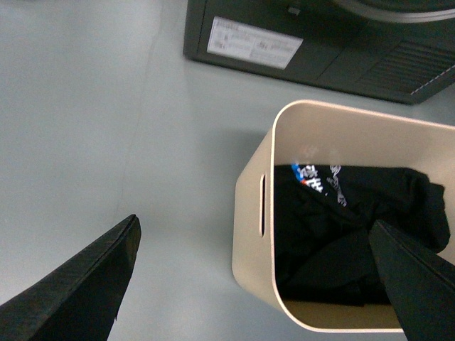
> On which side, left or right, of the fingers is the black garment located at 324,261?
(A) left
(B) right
(B) right
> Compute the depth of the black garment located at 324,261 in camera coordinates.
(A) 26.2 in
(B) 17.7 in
(B) 17.7 in
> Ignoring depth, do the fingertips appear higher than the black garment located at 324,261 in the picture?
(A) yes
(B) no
(A) yes
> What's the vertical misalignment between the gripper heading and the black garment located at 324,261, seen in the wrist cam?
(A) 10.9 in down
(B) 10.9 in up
(A) 10.9 in down
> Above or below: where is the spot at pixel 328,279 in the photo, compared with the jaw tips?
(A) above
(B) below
(B) below
